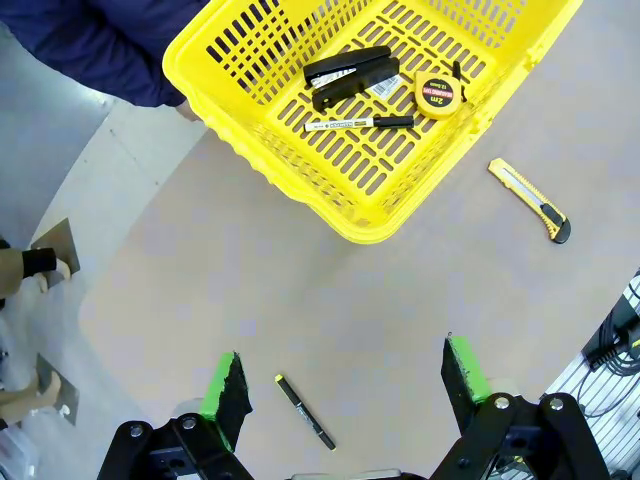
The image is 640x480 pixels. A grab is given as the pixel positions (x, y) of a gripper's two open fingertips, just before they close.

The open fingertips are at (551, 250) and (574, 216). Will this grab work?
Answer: No

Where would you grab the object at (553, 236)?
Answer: [[522, 211], [543, 186]]

